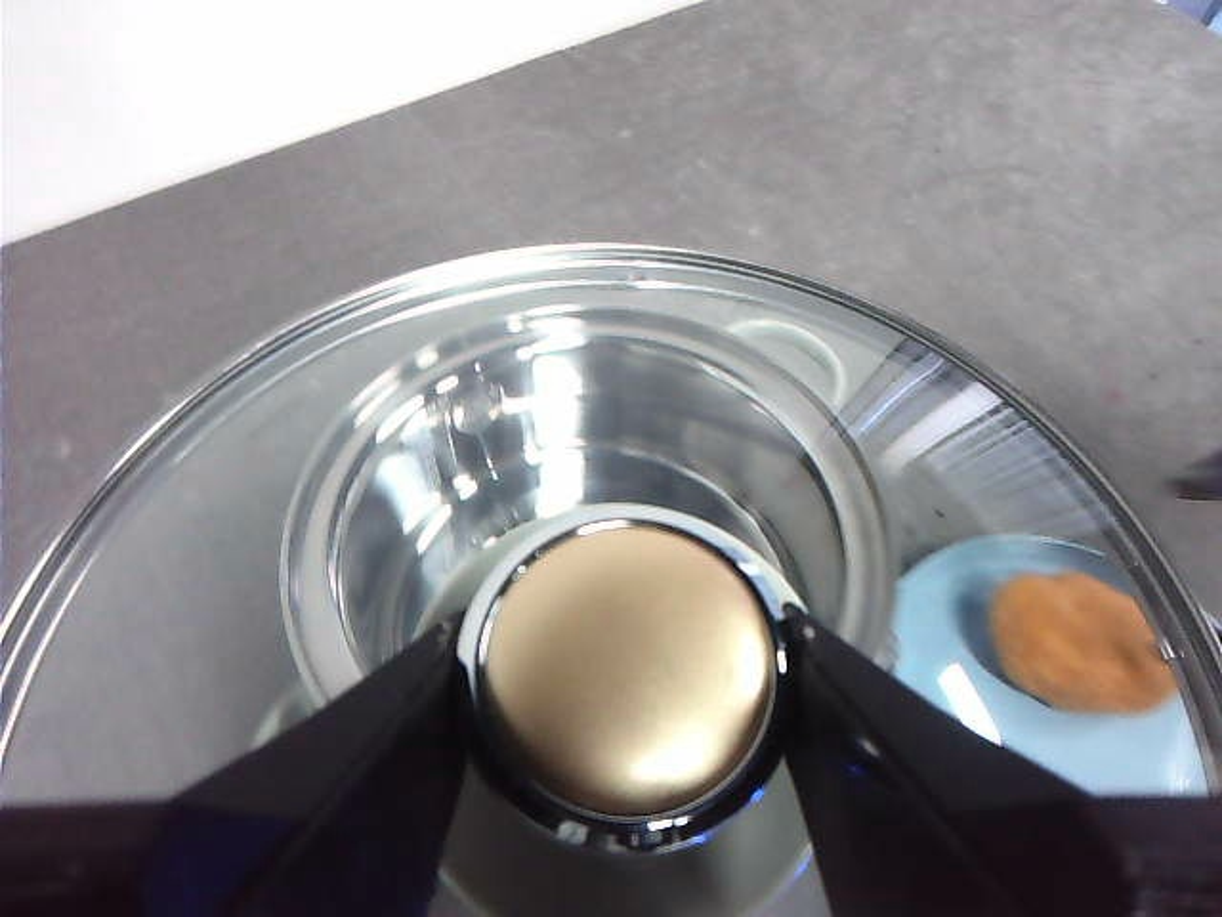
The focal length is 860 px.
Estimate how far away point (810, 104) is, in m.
0.75
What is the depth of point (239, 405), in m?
0.23
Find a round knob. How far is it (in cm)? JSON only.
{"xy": [631, 658], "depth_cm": 10.8}
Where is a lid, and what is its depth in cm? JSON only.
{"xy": [329, 501], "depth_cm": 34.8}
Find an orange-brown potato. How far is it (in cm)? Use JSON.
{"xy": [1075, 644], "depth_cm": 41.0}
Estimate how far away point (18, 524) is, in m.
0.49
